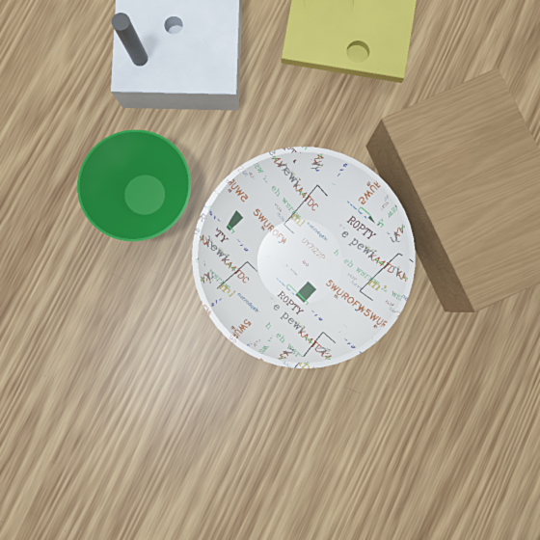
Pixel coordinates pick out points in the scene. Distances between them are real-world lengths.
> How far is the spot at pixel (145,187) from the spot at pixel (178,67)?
10.1cm.
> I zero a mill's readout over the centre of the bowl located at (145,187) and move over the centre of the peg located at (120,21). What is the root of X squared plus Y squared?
10.4cm.
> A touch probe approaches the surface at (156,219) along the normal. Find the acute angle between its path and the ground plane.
40 deg.
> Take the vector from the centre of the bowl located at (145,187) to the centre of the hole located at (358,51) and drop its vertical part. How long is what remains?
21.8cm.
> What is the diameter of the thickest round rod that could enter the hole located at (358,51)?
2.0cm.
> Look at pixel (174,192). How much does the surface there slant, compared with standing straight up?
40 deg.
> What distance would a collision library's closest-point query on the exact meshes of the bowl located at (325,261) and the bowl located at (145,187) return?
2.0cm.
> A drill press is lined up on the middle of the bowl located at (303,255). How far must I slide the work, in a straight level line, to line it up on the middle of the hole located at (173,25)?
21.5cm.
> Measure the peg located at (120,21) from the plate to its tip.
4.9cm.
